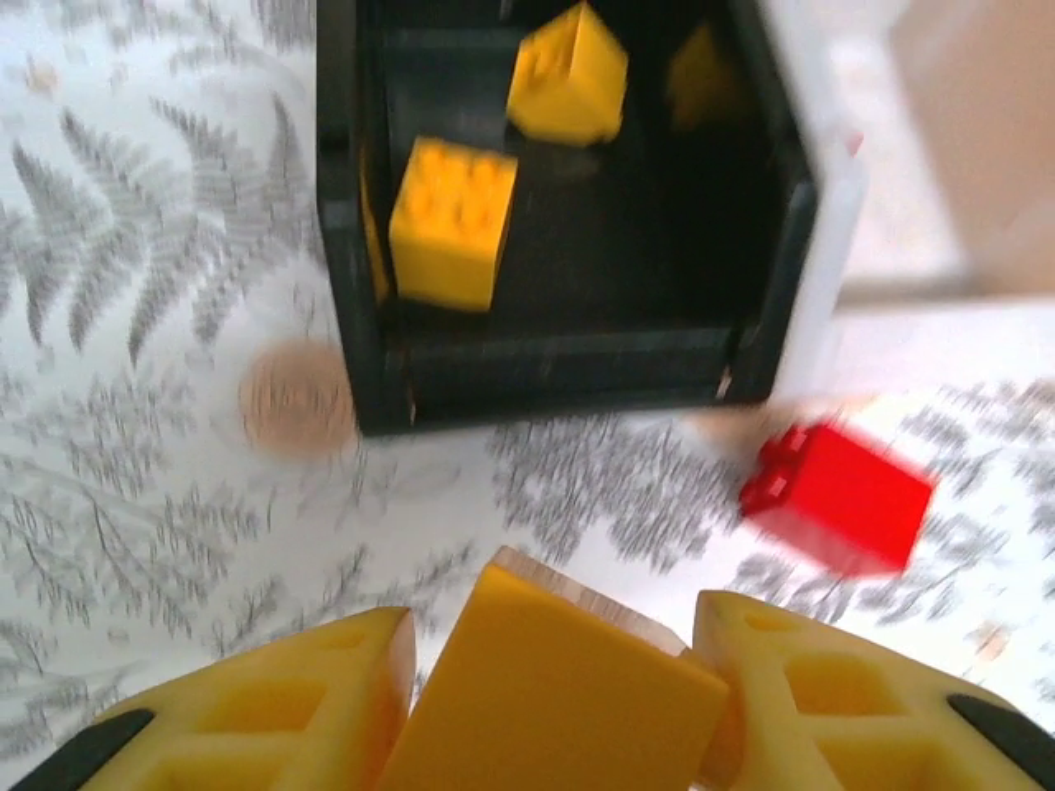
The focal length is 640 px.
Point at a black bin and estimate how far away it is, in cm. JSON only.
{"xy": [338, 248], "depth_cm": 14.6}
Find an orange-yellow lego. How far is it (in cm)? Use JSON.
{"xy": [561, 701], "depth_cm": 6.2}
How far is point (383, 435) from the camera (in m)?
0.178
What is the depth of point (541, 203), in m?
0.235
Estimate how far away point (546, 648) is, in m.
0.062
